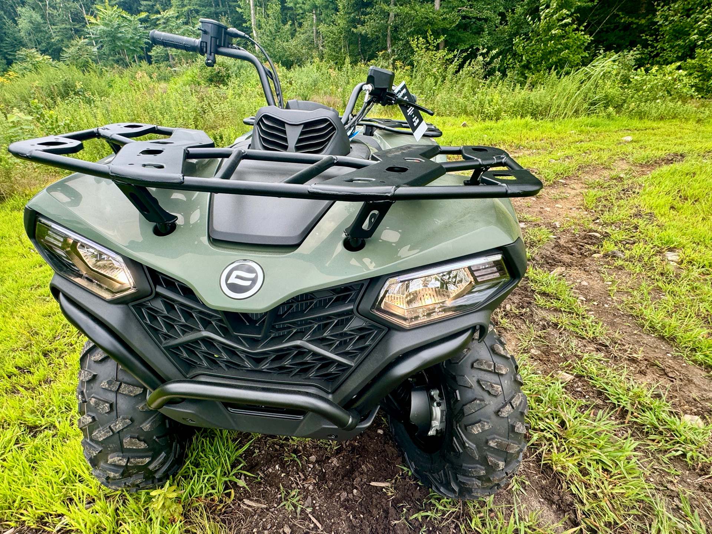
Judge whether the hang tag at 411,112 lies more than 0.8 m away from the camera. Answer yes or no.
yes
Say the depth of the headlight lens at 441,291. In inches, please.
30.6 in
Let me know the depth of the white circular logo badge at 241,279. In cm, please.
73.2 cm
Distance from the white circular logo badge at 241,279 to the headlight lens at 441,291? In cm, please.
33.5 cm
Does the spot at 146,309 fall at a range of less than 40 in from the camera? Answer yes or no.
yes
